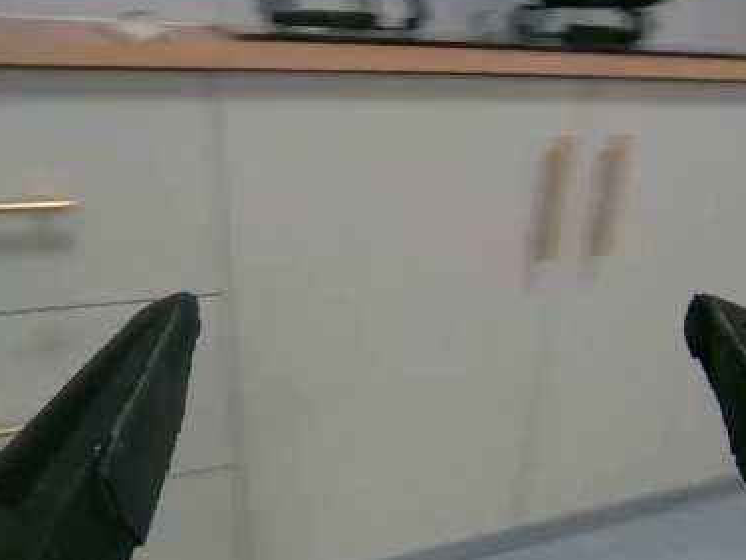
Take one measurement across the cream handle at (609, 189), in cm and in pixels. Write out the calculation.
Actual size ≈ 16.7 cm
Edges: (599, 257), (618, 135)
Size in the image = √((618 - 599)² + (257 - 135)²) = 123 px
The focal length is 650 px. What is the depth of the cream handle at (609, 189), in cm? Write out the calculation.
Depth = focal length × actual size / size in the image = 650 × 16.7 / 123 = 88.3 cm
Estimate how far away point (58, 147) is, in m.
0.605
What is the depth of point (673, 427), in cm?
117.9
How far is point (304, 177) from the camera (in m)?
0.713
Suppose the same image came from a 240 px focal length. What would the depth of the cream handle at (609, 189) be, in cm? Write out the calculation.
Depth = focal length × actual size / size in the image = 240 × 16.7 / 123 = 32.6 cm
